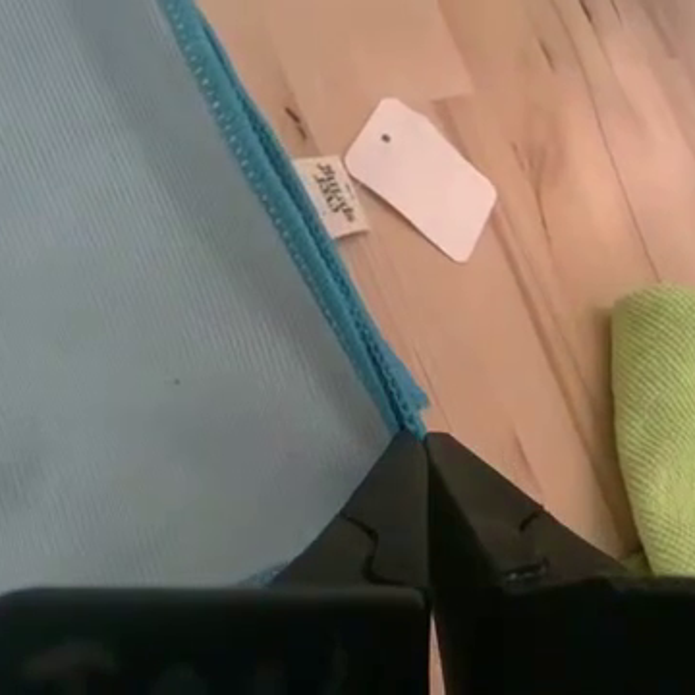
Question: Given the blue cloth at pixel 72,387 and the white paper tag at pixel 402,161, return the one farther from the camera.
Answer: For the blue cloth at pixel 72,387 versus the white paper tag at pixel 402,161, the deeper object is the white paper tag.

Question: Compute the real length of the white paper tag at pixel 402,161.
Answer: Physically, the white paper tag at pixel 402,161 is about 4.9 centimeters in length.

